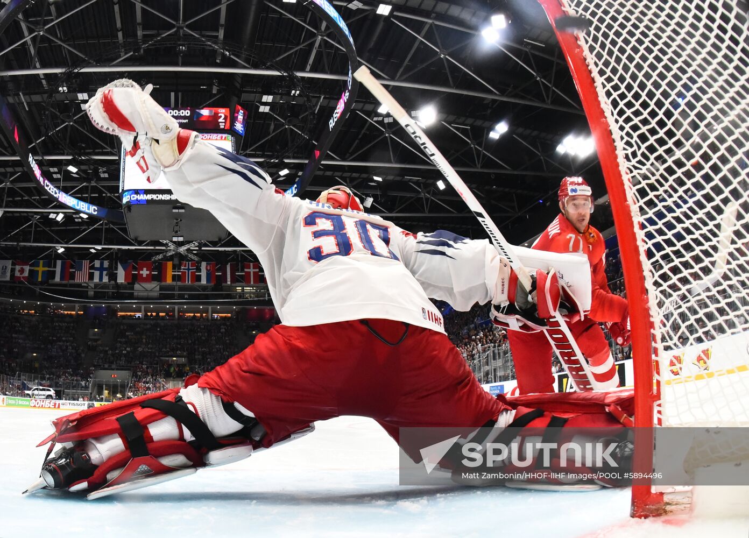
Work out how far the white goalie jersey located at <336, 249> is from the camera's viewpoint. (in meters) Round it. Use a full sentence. The depth of the white goalie jersey located at <336, 249> is 2.53m.
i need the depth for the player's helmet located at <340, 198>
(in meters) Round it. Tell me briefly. The player's helmet located at <340, 198> sits 2.91m from the camera.
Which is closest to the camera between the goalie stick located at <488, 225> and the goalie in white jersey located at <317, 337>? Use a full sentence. Of the goalie stick located at <488, 225> and the goalie in white jersey located at <317, 337>, the lower depth value goes to the goalie in white jersey.
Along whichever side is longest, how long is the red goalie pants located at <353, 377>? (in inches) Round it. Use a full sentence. The actual length of the red goalie pants located at <353, 377> is close to 37in.
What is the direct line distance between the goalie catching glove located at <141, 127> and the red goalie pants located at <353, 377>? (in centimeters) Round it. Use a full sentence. From the goalie catching glove located at <141, 127> to the red goalie pants located at <353, 377> it is 107cm.
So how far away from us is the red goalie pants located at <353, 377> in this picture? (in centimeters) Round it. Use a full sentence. The red goalie pants located at <353, 377> sits 233cm from the camera.
